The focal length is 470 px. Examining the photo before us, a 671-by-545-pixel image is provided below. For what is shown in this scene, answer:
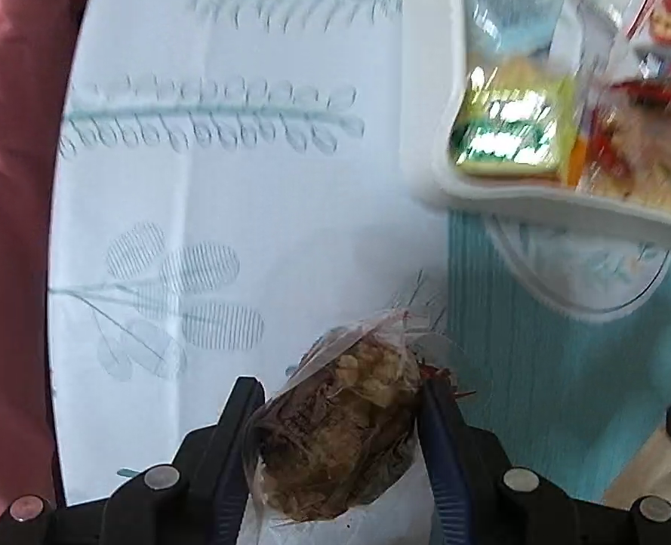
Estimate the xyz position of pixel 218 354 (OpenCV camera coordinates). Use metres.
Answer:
(-0.056, 0.039, 0.214)

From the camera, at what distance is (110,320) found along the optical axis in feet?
0.667

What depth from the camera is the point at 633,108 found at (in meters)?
0.203

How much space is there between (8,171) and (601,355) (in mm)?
521

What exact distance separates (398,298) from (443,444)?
0.149 meters

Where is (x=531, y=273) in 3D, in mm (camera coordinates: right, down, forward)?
(115, 1, 255)

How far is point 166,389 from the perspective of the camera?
0.681 ft

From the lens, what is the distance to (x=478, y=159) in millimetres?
195

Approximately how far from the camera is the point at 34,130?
0.385 metres

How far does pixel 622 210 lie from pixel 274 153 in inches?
6.57

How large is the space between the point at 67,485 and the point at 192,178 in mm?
172

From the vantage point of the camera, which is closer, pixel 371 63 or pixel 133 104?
pixel 133 104

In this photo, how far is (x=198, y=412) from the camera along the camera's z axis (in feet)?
0.691

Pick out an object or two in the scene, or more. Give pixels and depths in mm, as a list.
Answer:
- white bin (429,13): 190 mm
- green-yellow packet (515,130): 191 mm

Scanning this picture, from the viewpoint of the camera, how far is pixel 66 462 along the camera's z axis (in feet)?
0.636

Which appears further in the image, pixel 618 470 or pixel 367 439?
pixel 618 470

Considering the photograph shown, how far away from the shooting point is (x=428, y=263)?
0.240 m
